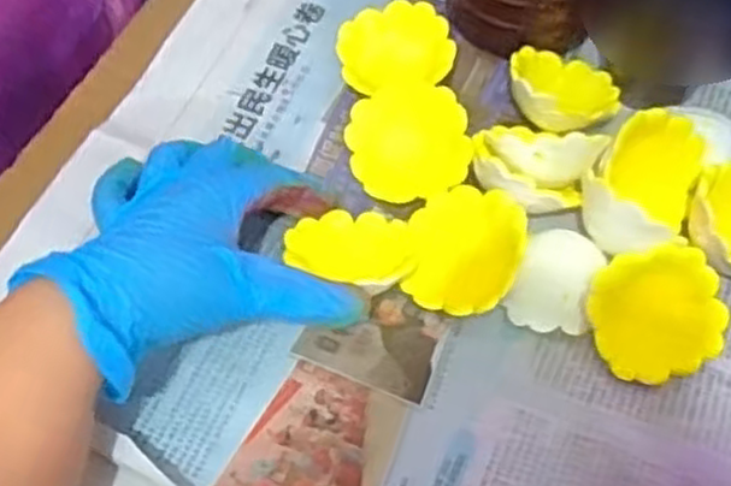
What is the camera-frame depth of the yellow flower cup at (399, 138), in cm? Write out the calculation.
Edges: (345, 145), (471, 145)
True size parallel to the image plane ≈ 6.2 cm
Apparent size = 471 - 345 = 126 px
Focal length ≈ 880 px
Distance from the camera = focal length · true size / apparent size = 880 · 6.2 / 126 = 43.3 cm
